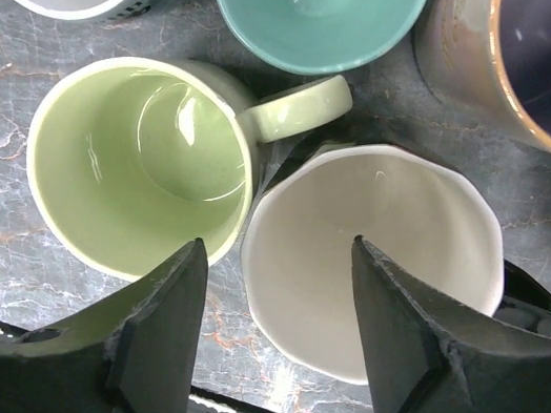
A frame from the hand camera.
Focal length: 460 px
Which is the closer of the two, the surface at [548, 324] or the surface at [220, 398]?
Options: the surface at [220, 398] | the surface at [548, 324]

the surface at [548, 324]

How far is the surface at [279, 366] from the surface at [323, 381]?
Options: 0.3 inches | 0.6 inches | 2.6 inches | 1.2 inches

1.2 inches

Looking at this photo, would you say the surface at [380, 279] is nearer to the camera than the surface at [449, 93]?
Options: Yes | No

Yes

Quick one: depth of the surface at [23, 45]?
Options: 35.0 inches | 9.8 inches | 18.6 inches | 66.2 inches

9.8 inches

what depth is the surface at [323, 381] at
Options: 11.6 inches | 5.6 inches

11.6 inches

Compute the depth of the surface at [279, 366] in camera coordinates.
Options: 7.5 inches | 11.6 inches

11.6 inches

